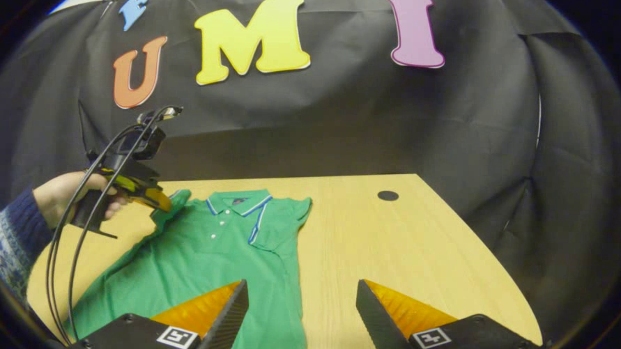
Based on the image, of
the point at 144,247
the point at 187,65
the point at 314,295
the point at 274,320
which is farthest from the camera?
the point at 187,65

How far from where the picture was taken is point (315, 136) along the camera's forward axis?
60.6cm

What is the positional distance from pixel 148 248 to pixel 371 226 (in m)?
0.470

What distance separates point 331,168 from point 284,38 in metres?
0.449

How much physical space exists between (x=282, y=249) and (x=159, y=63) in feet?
2.471

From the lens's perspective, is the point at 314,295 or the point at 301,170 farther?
the point at 301,170

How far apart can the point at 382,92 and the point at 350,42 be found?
179 millimetres

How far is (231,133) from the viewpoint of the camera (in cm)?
60.8

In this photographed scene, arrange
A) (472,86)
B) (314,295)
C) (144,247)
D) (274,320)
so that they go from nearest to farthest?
(274,320) → (314,295) → (144,247) → (472,86)

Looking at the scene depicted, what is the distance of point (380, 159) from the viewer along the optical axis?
0.629m

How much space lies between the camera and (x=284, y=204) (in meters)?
0.505

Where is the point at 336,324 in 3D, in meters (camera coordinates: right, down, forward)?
(0.036, 0.219, 0.228)

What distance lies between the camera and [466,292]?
0.234m

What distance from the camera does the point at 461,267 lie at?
0.283 m

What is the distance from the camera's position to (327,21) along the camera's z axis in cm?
47.6

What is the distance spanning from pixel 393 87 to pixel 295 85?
0.854ft

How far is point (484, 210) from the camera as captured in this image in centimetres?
55.9

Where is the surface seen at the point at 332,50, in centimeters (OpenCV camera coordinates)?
(5.9, -37.3, 50.5)

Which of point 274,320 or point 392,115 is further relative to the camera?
point 392,115

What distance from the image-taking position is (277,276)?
311 mm

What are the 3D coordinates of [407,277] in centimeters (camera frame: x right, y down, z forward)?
(15.3, 17.9, 29.0)

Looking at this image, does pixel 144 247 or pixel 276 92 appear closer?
pixel 144 247

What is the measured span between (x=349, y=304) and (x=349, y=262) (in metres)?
0.089
